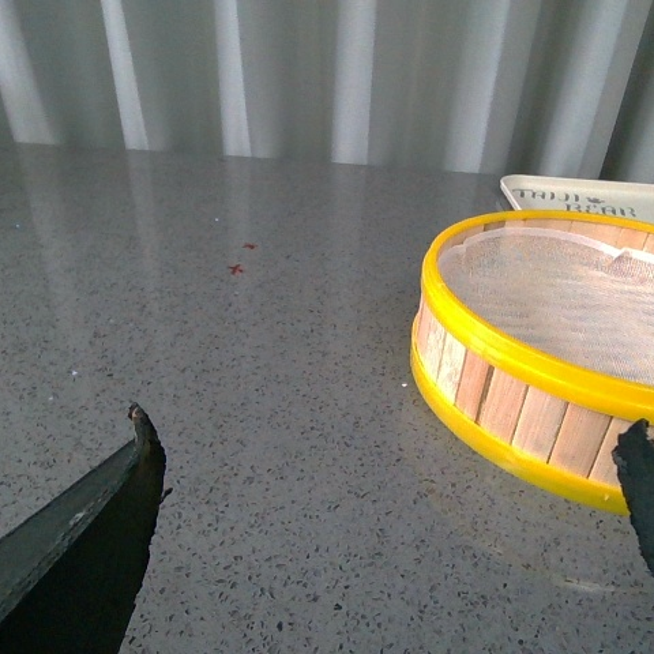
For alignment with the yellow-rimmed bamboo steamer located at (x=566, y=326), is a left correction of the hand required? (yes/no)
No

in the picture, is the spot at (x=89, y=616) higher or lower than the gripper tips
Lower

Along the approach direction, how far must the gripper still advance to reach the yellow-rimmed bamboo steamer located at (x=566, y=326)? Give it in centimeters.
20.8 cm

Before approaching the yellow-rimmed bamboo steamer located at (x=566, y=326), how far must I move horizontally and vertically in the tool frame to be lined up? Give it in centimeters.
Right: 13.0 cm, down: 8.9 cm

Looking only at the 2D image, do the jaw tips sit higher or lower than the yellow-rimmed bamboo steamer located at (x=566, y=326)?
Lower

